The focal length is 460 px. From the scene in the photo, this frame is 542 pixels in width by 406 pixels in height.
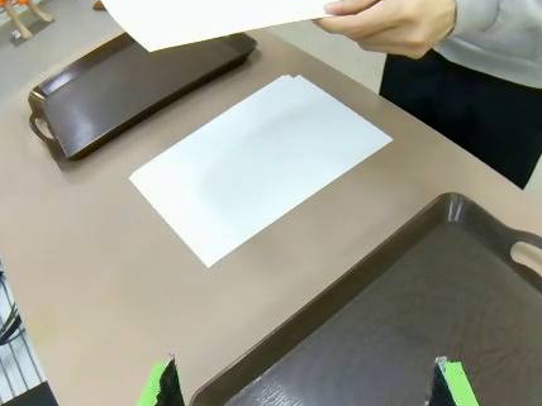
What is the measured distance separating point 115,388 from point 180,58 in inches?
23.14

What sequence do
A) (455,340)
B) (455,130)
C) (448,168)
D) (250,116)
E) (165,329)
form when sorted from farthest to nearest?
(455,130) → (250,116) → (448,168) → (165,329) → (455,340)

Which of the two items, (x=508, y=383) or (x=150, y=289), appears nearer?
(x=508, y=383)

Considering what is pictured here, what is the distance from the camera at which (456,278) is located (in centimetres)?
46.3

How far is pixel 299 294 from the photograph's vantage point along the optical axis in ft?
1.60

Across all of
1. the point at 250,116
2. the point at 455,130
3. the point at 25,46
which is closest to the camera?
the point at 250,116

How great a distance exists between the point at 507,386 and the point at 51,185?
68.1 centimetres

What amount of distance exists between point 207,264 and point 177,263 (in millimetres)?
38

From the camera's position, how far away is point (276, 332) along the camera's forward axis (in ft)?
1.43

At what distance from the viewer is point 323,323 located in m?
0.46

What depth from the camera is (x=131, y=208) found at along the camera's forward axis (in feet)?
2.00

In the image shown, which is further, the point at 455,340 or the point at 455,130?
the point at 455,130

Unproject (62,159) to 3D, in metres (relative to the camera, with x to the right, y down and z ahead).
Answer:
(-0.327, -0.071, 0.666)

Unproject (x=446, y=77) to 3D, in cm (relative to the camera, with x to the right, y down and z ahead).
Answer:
(29.4, -21.8, 71.9)

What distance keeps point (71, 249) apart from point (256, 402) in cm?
33.4

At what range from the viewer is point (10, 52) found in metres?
3.08

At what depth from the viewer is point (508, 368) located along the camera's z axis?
1.277ft

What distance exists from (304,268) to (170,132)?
12.76 inches

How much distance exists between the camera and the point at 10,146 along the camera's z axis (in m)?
0.76

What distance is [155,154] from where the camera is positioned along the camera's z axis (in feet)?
2.18

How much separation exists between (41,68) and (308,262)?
2.93 m

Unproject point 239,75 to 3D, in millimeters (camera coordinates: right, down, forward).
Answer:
(-54, -216, 752)

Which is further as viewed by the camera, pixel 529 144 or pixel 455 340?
pixel 529 144
